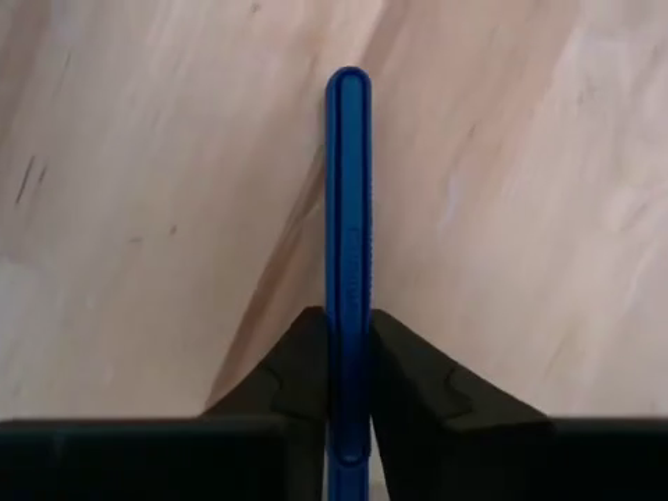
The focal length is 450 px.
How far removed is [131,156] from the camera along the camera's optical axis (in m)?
0.101

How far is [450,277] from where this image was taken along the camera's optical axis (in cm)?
11.7

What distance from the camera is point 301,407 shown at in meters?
0.062

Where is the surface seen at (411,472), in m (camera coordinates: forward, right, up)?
(0.070, 0.012, -0.035)

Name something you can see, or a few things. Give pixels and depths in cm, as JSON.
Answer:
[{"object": "slim blue stick-shaped toiletry", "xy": [347, 235], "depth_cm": 9.5}]

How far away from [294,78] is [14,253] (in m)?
0.076

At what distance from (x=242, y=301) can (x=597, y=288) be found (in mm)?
95

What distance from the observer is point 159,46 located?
0.329 feet

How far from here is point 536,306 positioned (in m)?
0.123

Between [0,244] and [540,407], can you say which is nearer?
[0,244]

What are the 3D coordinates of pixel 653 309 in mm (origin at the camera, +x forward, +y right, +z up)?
(129, 88, -16)

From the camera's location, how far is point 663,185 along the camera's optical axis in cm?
12.7

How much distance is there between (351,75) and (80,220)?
6.9cm

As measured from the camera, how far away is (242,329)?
109mm

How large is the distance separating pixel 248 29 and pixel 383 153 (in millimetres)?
43

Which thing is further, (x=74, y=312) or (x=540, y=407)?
(x=540, y=407)

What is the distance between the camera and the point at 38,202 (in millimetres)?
98
